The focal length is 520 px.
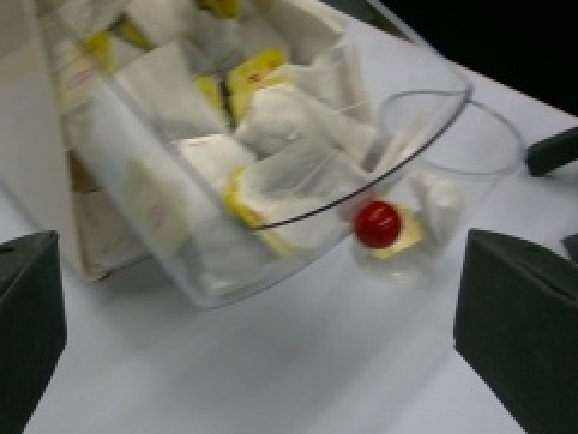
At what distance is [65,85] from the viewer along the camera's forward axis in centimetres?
18.3

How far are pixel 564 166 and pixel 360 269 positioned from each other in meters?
0.216

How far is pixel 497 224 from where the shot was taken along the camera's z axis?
367 mm

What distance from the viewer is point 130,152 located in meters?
0.176

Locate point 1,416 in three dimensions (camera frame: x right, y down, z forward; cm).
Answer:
(-4.1, 2.8, 6.9)

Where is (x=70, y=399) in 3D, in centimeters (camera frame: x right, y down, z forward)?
(-10.1, 8.5, 22.9)

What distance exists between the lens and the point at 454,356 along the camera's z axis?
0.285 meters

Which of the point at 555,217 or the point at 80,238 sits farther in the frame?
the point at 555,217

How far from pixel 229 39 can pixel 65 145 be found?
80 millimetres

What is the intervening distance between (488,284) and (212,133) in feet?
0.447

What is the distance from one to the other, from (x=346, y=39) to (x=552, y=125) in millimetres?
318

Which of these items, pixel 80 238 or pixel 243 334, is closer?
pixel 80 238

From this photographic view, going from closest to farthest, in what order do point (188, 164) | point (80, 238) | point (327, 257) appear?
point (188, 164)
point (80, 238)
point (327, 257)

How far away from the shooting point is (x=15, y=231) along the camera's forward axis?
0.290 m

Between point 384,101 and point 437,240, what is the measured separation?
0.321 ft

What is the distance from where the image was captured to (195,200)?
173 millimetres

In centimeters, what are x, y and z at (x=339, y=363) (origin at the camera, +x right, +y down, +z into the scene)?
(2.5, 7.4, 26.9)

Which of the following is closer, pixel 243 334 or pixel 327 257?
pixel 243 334

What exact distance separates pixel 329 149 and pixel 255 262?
0.184 feet

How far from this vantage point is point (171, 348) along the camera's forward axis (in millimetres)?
257

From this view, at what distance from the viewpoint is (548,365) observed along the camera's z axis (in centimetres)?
8.0

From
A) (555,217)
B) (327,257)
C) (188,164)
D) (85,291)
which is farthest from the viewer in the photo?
(555,217)

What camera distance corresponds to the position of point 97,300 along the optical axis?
0.878 ft
